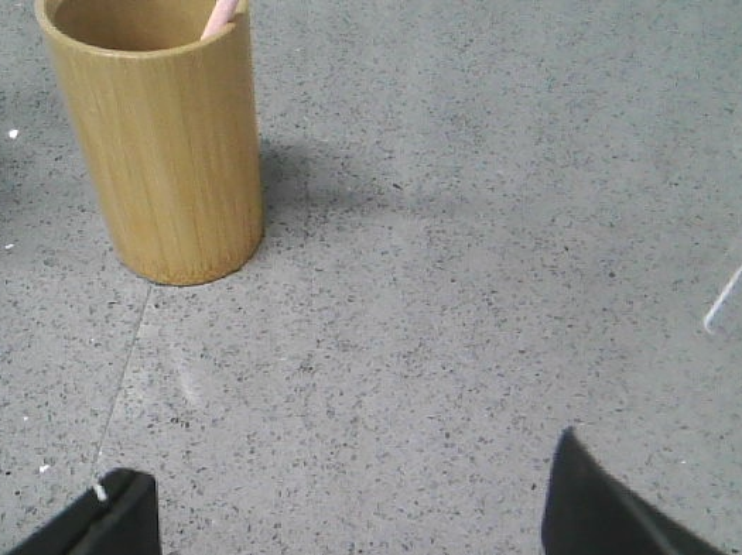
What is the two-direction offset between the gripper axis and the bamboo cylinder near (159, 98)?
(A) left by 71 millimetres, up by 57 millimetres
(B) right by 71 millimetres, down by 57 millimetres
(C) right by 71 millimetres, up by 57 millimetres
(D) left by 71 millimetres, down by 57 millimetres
(A)
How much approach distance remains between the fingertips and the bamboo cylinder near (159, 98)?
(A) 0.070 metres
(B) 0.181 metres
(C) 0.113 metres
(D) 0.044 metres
(B)
